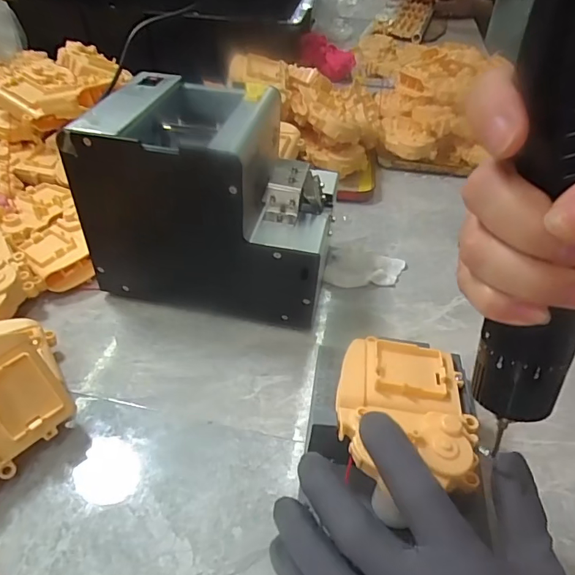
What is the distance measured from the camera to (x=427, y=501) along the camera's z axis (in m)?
0.19

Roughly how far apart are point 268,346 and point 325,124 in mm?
276

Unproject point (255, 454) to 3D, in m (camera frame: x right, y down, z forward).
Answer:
(-0.021, 0.108, 0.289)

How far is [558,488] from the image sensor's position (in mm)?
285

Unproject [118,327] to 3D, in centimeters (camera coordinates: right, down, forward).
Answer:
(-13.7, 3.3, 36.2)

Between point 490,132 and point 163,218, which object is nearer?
point 490,132

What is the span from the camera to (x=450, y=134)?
1.873 feet

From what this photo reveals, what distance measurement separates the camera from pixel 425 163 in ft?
1.91

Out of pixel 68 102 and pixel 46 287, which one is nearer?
pixel 46 287

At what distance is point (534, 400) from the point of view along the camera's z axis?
0.19 meters

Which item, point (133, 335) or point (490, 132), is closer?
point (490, 132)

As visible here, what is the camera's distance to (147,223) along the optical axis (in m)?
0.34

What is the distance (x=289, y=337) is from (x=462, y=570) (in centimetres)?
21.1

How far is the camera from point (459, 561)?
179mm

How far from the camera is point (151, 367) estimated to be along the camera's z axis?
33.5 centimetres

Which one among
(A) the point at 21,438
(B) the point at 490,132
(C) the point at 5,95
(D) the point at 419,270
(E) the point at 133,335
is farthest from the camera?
(C) the point at 5,95

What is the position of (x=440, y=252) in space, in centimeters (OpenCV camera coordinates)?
(15.3, -3.5, 46.2)

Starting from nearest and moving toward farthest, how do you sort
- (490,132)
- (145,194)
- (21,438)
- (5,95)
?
(490,132)
(21,438)
(145,194)
(5,95)

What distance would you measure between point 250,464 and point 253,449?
11mm

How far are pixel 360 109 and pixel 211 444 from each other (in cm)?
45.1

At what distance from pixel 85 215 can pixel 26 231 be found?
0.12m

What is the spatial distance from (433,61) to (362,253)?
1.220 ft

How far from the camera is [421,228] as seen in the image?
496 mm
